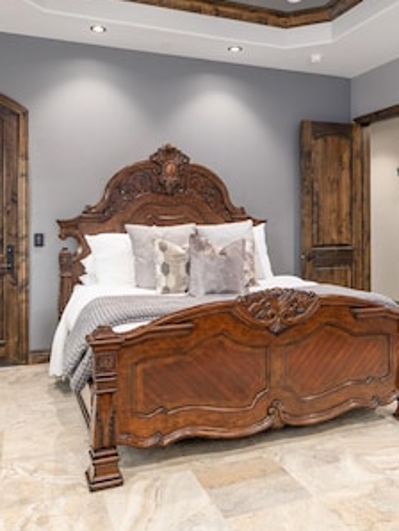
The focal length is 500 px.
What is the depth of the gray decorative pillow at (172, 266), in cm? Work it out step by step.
Endpoints: (171, 241), (175, 293)
True size: about 37.9 cm
Size in the image = sqrt((175 - 171)^2 + (293 - 241)^2) = 52 px
Depth = focal length * true size / size in the image = 500 * 37.9 / 52 = 364.4 cm
